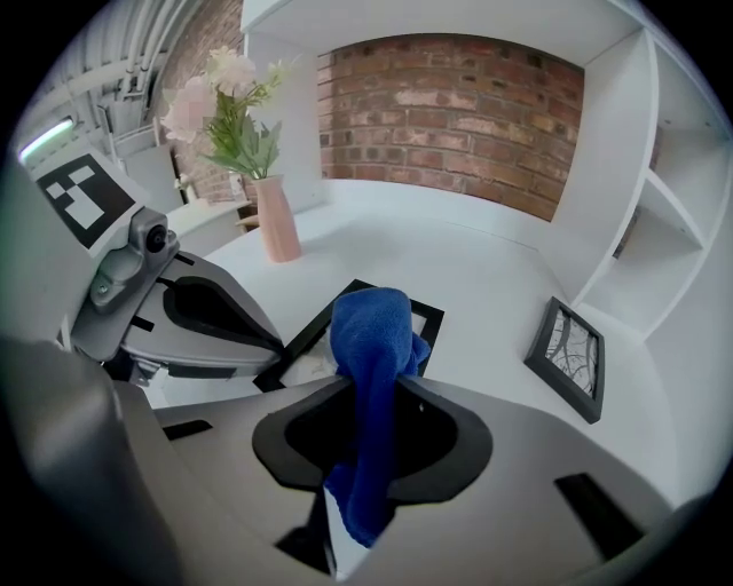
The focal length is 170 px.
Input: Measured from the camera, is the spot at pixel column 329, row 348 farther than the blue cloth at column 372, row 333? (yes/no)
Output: Yes.
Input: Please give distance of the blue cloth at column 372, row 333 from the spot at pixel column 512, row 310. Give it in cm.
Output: 20.8 cm.
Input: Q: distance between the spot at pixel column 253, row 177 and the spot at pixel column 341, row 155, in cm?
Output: 46.3 cm.
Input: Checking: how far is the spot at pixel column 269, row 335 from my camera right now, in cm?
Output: 11.7 cm.
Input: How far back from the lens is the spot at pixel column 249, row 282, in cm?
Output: 22.8 cm.
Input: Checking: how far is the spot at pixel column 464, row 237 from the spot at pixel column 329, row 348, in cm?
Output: 37.4 cm.
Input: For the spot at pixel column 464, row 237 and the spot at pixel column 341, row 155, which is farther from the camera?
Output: The spot at pixel column 341, row 155.
